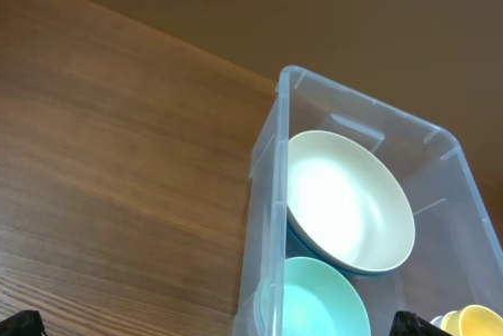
Q: lateral offset of the yellow cup from the gripper fingers?
A: Best guess: 241mm to the right.
Q: Along the approach axis only, how far from the fingertips to the green bowl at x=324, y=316?
A: I'd say 229mm.
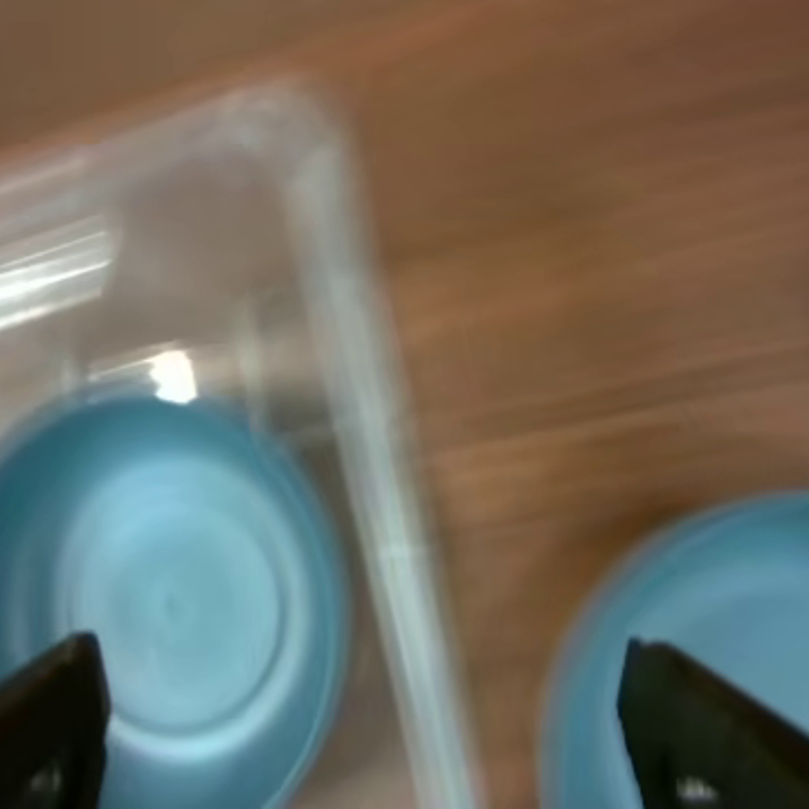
Q: lateral offset of the blue bowl at x=135, y=531 from the gripper fingers?
A: Best guess: 132mm to the left.
Q: Along the approach axis only, how far from the fingertips to the blue bowl at x=135, y=531?
A: I'd say 248mm.
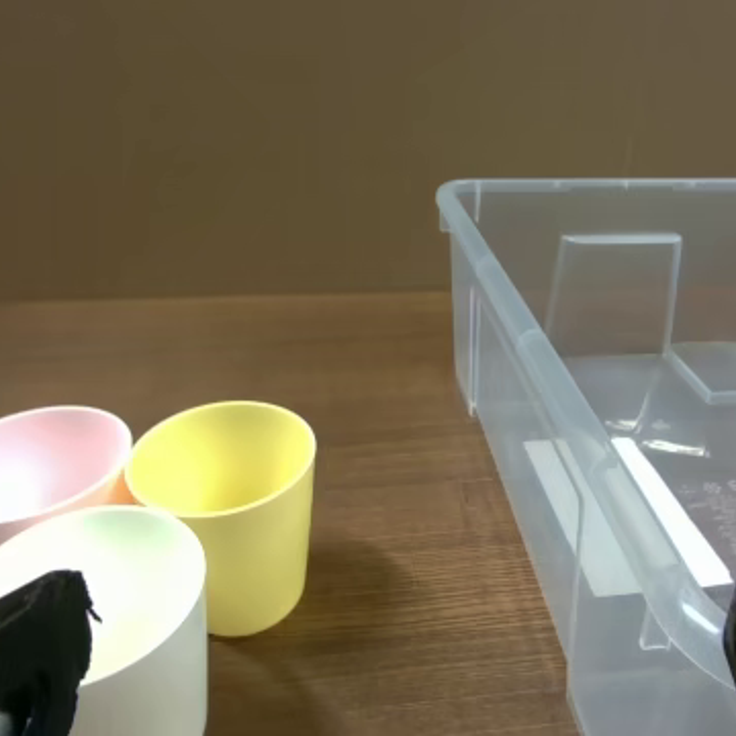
Q: lateral offset of the yellow cup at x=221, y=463 from the gripper fingers?
A: Best guess: 90mm to the left.
Q: Along the approach axis only, how far from the fingertips to the yellow cup?
A: I'd say 191mm.
